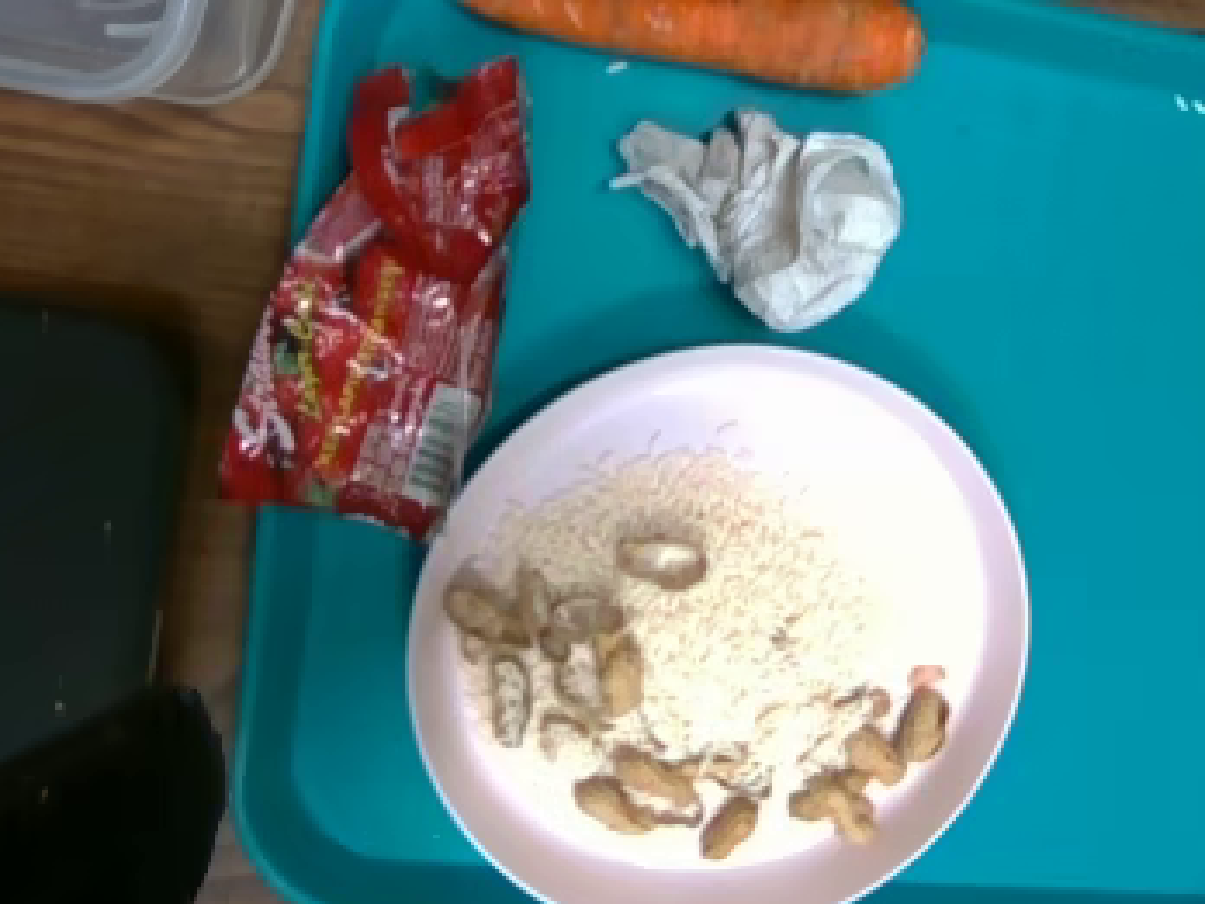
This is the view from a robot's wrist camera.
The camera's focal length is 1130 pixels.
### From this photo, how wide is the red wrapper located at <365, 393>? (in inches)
Roughly 2.2 in.

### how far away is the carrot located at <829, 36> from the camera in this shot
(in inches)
Roughly 12.0 in.

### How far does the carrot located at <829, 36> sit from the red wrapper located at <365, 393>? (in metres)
Roughly 0.158 m.

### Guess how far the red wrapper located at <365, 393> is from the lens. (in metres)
Roughly 0.301 m.

